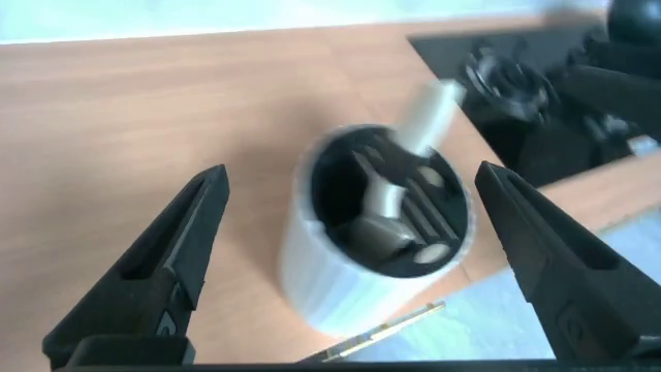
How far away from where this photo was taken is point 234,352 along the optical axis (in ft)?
1.218

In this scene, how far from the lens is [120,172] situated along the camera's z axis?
1.454ft

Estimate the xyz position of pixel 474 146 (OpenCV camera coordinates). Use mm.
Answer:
(267, -84, 619)

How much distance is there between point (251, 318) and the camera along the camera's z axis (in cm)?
39.3

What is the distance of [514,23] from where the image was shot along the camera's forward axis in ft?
2.969

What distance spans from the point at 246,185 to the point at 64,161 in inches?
9.16

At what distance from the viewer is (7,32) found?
51.0cm

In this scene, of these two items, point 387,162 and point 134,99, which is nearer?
point 387,162

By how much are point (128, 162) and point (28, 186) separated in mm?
111

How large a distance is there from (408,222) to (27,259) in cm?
41.1

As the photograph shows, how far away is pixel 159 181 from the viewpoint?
17.71 inches

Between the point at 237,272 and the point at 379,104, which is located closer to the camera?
the point at 237,272

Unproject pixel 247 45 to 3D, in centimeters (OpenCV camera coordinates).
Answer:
(-15.6, -27.4, 63.0)

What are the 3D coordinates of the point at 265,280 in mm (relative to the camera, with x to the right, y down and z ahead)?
(-80, 111, 420)

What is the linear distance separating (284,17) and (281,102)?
225 millimetres

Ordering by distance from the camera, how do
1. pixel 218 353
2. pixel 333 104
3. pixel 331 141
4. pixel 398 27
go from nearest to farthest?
pixel 331 141 < pixel 218 353 < pixel 333 104 < pixel 398 27

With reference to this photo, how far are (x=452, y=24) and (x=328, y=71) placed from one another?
16.34 inches

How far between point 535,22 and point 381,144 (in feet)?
3.048

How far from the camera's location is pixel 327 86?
2.069 ft

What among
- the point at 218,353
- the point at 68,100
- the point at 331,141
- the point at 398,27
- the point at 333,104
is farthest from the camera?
the point at 398,27

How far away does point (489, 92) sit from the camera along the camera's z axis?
2.212 feet

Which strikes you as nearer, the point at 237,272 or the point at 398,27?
the point at 237,272

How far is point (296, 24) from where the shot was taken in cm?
69.4
